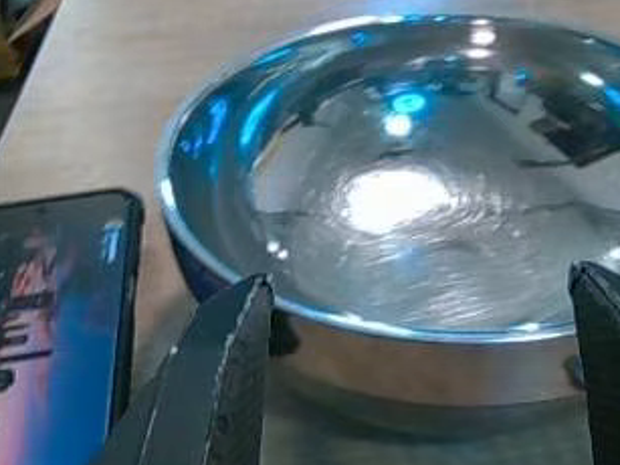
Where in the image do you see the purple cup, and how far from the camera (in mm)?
I can't find the purple cup in this picture.
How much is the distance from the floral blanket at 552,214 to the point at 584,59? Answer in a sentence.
I can't find the floral blanket in this picture.
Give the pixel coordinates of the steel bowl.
459,180
